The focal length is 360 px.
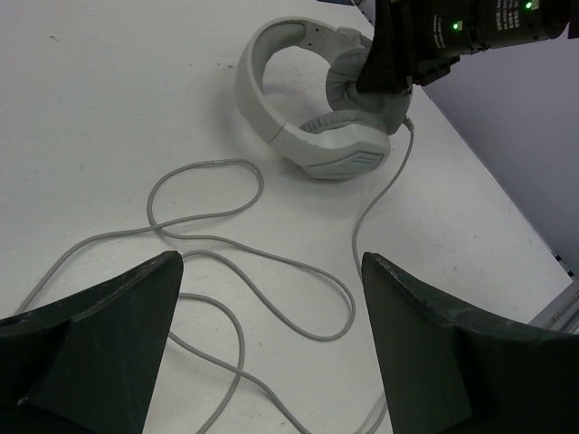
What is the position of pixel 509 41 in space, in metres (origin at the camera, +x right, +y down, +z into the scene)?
(0.188, -0.148, 0.290)

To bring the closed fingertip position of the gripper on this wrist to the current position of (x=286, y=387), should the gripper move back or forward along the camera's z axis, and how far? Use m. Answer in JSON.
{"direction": "forward", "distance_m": 0.157}

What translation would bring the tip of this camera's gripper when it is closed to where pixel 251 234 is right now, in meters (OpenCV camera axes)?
(-0.027, -0.002, 0.220)

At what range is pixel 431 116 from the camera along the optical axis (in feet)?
2.113

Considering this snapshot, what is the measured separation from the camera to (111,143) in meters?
0.357

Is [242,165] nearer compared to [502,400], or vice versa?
[502,400]

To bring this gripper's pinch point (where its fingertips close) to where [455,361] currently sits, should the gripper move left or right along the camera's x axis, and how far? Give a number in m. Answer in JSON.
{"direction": "right", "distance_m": 0.038}

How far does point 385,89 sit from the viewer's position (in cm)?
39.9

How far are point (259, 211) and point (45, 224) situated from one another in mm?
197

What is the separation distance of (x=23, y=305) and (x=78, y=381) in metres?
0.234

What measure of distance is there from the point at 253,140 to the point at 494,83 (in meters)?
0.494

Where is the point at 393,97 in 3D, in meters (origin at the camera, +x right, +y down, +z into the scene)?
(0.129, -0.145, 0.415)

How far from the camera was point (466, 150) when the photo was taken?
63.1cm

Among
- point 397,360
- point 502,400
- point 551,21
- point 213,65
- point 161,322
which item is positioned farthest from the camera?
point 213,65

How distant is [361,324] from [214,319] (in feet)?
0.502

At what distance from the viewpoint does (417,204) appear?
19.68 inches

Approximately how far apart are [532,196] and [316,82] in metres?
0.443

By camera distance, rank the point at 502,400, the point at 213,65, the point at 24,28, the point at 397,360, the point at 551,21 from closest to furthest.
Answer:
the point at 502,400
the point at 397,360
the point at 551,21
the point at 24,28
the point at 213,65

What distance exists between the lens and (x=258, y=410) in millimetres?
289

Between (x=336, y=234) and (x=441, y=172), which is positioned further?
(x=441, y=172)

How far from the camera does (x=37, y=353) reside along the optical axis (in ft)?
0.213

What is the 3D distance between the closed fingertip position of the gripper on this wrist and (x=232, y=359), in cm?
18.6

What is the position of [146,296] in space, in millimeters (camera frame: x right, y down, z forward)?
(-44, 24, 114)

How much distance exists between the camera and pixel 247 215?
0.379 m

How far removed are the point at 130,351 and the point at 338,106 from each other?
43.2 cm

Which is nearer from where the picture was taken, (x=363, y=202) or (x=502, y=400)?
(x=502, y=400)

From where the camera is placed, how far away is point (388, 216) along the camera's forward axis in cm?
46.4
